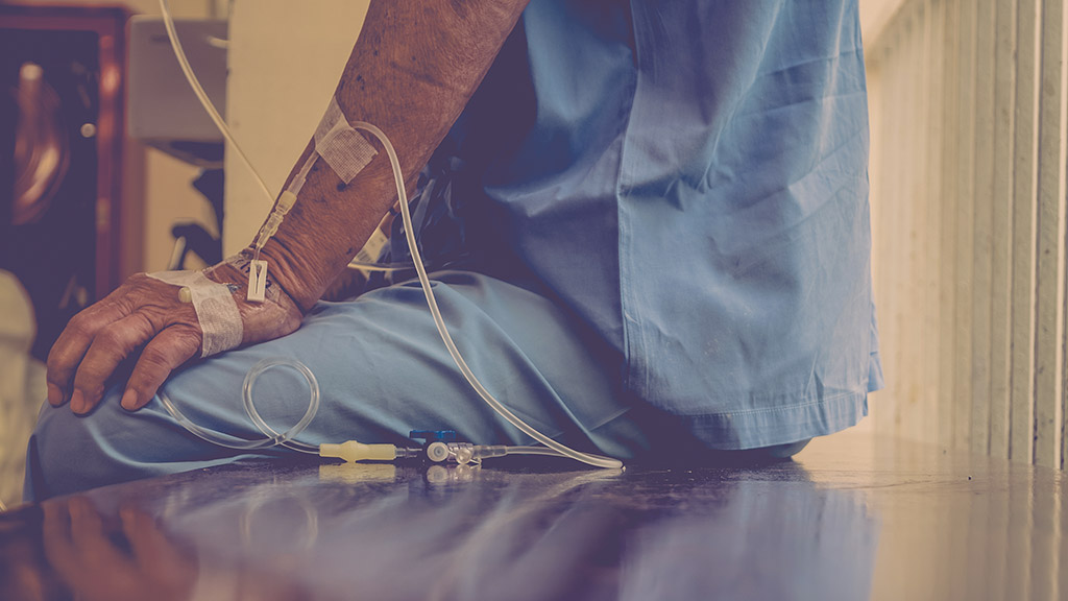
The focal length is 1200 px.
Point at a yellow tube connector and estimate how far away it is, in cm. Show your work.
Pixel: (359, 452)
Edge pixels: (319, 451), (396, 453)
Size in the image = sqrt((396 - 319)^2 + (453 - 451)^2) = 77 px
Physical size ≈ 5.4 cm
Depth = focal length * physical size / size in the image = 1200 * 5.4 / 77 = 84.2 cm
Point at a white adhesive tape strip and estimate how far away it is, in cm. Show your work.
Pixel: (211, 310)
Edge pixels: (183, 271), (236, 346)
Size in the image = sqrt((236 - 183)^2 + (346 - 271)^2) = 92 px
Physical size ≈ 6.4 cm
Depth = focal length * physical size / size in the image = 1200 * 6.4 / 92 = 83.5 cm
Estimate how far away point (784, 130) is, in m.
0.903
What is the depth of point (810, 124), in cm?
90.4
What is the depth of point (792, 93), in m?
0.912
